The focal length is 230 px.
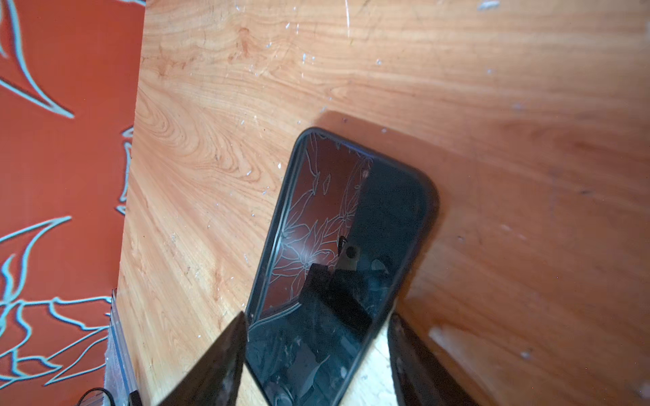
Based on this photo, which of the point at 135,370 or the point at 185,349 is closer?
the point at 185,349

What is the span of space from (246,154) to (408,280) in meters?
0.131

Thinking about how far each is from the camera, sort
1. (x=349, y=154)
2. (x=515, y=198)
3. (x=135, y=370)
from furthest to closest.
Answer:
1. (x=135, y=370)
2. (x=349, y=154)
3. (x=515, y=198)

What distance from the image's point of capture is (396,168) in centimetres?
8.7

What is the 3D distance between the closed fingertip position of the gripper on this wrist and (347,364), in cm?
2.6

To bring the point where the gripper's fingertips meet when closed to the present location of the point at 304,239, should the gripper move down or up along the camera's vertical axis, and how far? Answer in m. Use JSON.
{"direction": "up", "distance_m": 0.030}

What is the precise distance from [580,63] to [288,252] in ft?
0.406

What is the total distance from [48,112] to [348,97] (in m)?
0.472

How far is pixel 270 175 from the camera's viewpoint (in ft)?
0.490

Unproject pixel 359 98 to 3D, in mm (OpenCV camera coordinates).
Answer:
(20, -43, 108)

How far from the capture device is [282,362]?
0.126 m

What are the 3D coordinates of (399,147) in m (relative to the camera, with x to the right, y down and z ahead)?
(0.034, -0.020, 0.096)

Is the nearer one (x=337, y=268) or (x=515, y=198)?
(x=515, y=198)

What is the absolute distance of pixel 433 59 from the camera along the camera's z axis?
88 millimetres

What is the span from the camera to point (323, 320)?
0.358 ft

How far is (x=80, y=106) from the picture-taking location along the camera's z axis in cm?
35.5

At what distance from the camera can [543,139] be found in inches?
2.69

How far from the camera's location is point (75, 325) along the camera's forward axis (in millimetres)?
460

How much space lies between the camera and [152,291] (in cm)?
30.5

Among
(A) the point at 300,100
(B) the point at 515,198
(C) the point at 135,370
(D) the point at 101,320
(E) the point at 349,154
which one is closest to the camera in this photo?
(B) the point at 515,198

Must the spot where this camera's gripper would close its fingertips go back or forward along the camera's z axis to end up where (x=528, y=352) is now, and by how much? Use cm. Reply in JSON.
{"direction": "back", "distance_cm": 2.4}

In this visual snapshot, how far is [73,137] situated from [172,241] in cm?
28.0

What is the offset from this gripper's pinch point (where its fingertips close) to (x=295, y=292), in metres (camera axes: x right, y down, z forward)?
(-0.011, -0.003, 0.025)

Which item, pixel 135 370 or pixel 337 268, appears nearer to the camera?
pixel 337 268

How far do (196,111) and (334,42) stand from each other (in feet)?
0.534

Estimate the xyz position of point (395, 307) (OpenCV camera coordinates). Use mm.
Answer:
(33, 44, 97)

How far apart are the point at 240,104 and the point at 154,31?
0.249 meters
